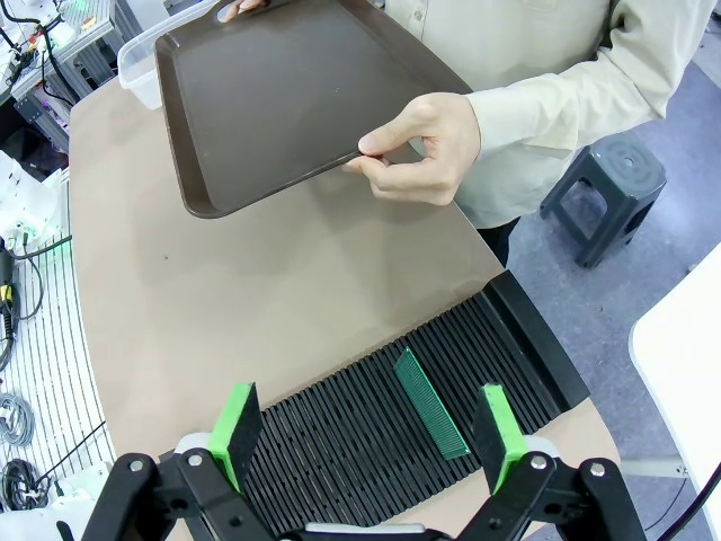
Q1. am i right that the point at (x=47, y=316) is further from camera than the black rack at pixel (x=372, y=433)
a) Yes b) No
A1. a

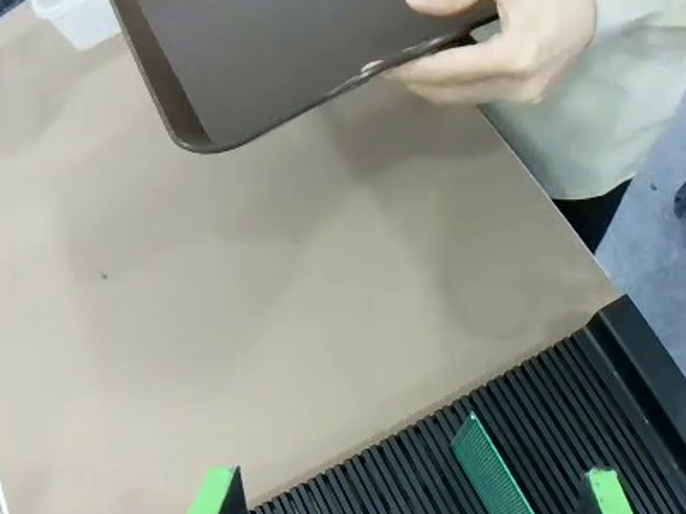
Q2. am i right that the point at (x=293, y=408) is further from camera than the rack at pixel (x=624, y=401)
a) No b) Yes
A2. b

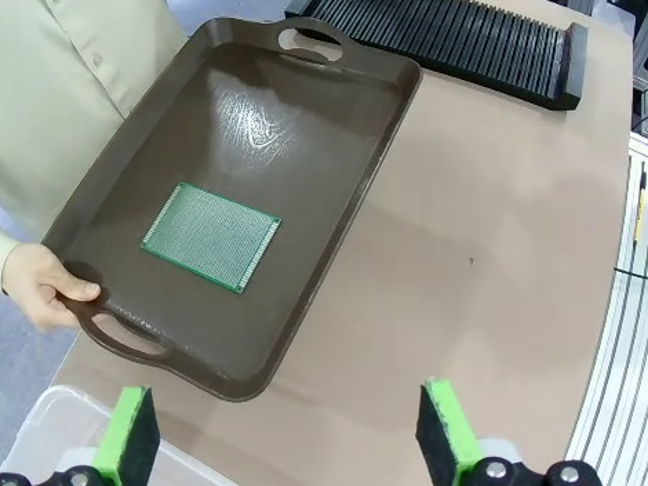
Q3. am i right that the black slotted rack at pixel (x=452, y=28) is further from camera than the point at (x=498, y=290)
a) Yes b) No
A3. a

